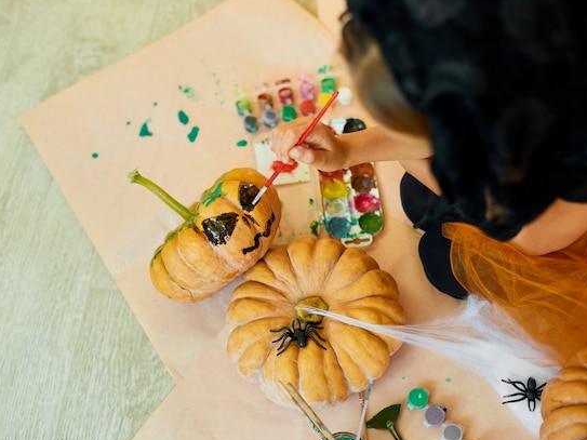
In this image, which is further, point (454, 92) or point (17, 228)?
point (17, 228)

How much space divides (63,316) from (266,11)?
2.65ft

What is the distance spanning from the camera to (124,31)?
1.39 m

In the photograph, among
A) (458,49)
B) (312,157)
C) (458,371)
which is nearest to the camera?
(458,49)

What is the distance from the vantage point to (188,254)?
38.1 inches

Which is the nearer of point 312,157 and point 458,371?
point 312,157

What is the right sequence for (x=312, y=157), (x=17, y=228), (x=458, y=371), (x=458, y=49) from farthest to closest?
(x=17, y=228), (x=458, y=371), (x=312, y=157), (x=458, y=49)

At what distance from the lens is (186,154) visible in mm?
1246

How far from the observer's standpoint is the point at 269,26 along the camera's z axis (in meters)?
1.33

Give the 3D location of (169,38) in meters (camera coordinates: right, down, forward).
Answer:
(-0.29, -0.42, 1.35)

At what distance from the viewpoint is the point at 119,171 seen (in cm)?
125

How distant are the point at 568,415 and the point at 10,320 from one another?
1.02 m

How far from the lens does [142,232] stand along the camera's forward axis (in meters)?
1.19

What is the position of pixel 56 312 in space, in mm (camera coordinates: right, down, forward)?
(-479, 188, 1166)

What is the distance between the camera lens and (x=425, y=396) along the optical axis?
1010mm

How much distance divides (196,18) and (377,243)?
2.26ft

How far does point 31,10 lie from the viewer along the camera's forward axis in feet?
4.67

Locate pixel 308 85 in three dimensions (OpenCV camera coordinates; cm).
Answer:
(3, -29, 125)

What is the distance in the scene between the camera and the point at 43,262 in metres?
1.20

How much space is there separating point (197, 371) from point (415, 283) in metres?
0.44

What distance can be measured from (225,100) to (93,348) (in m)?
0.59

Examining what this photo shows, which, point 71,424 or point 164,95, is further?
point 164,95

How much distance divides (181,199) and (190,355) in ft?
1.06
